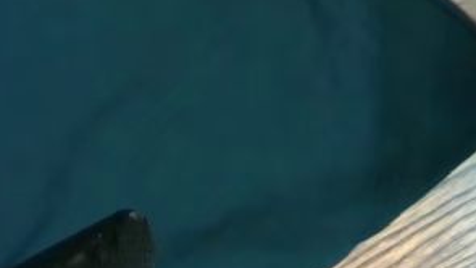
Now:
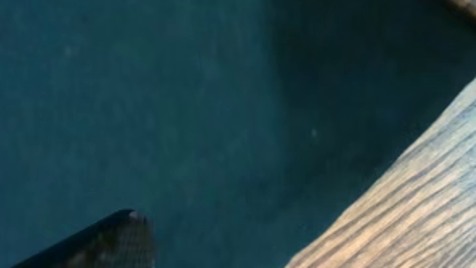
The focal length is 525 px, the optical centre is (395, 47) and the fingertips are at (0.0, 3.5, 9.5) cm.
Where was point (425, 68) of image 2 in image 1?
out of view
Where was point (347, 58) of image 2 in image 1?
[422, 88]
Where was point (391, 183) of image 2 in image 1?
[441, 197]
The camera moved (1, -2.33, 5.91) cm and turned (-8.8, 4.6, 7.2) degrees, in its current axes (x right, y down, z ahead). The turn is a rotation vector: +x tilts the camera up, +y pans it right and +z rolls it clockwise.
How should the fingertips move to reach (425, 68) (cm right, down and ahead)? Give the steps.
Same point in image 1: out of view, so can't triangulate
Depth ≈ 18.7 cm
Right of the camera = (x − centre x) × depth ÷ focal length = (425 − 395) × 18.7 ÷ 525 = 1.1 cm
Down from the camera = (y − centre y) × depth ÷ focal length = (68 − 47) × 18.7 ÷ 525 = 0.7 cm
From the fingertips = (right, down, depth) − fingertips = (1.1, 0.7, 18.7) − (0.0, 3.5, 9.5) = (1.1, -2.8, 9.2) cm
Would the fingertips close on that exact spot? no
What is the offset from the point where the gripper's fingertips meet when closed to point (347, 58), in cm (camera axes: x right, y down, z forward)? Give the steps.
Same point in image 1: (422, 88)
Lens distortion: small
Corrected for the turn = (422, 88) rotated by (8.8, -4.6, -7.2) degrees = (380, 6)
Disparity in y = 6 − 58 = -52 px
Pixels from centre = 6 − 47 = -41 px
Depth = (focal length × move down − pixels from centre × move ahead) ÷ disparity = (525 × (-2.33) − (-41) × 5.91) ÷ (-52) = (-1223.25 − (-242.31)) ÷ (-52) = -980.94 ÷ (-52) = 18.9 cm
Right of the camera = (x − centre x) × depth ÷ focal length = (347 − 395) × 18.9 ÷ 525 = -1.7 cm
Down from the camera = (y − centre y) × depth ÷ focal length = (58 − 47) × 18.9 ÷ 525 = 0.4 cm
From the fingertips = (right, down, depth) − fingertips = (-1.7, 0.4, 18.9) − (0.0, 3.5, 9.5) = (-1.7, -3.1, 9.4) cm
Would the fingertips close on that exact spot? no
